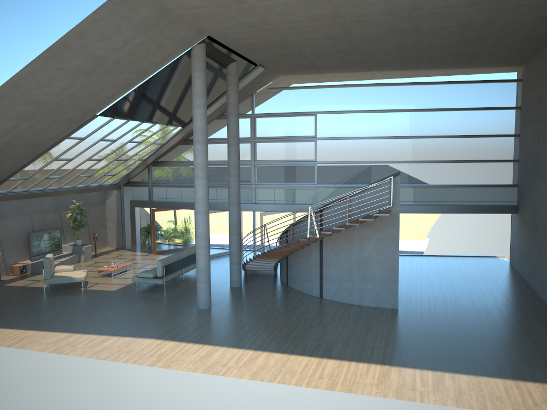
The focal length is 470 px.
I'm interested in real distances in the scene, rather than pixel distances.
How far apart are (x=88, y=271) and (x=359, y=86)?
12.0 meters

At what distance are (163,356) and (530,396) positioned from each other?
673 cm

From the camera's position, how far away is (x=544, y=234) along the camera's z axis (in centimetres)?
1331

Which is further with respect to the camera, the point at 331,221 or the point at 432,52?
the point at 432,52

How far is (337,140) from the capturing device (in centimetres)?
1770

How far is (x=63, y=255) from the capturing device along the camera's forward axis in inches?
721

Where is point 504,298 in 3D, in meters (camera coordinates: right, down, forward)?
(6.52, 2.64, 13.36)

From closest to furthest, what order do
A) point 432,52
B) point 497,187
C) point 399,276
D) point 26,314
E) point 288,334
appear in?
1. point 288,334
2. point 26,314
3. point 432,52
4. point 399,276
5. point 497,187

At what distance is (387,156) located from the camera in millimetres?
17488

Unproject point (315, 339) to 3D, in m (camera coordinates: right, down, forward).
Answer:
(0.92, 2.97, 10.42)

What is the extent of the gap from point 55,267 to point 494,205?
15.2 metres

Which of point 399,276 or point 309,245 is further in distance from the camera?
point 399,276

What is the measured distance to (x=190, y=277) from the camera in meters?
16.1

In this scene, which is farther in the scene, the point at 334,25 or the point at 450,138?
the point at 450,138

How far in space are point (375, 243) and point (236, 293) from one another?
14.6 feet

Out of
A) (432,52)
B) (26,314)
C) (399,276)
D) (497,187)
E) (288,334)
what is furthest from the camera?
(497,187)

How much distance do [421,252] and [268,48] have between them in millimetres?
11182

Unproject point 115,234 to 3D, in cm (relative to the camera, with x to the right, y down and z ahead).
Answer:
(-727, 134, 2183)

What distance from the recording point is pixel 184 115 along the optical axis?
16606 millimetres

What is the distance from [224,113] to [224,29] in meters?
7.35

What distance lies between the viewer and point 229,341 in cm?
1035

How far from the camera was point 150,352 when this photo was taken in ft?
32.3

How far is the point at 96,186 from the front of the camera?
19.3 metres
